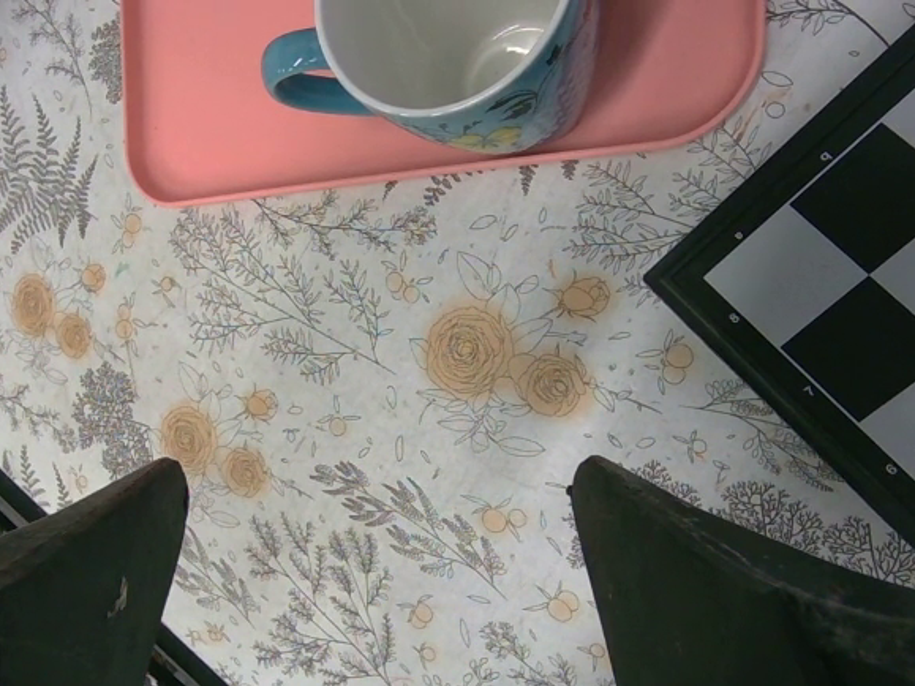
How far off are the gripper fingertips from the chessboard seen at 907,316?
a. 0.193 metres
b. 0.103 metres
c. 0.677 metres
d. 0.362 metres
a
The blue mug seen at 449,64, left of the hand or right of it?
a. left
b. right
b
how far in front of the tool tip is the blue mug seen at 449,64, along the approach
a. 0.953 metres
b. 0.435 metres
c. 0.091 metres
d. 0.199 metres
d
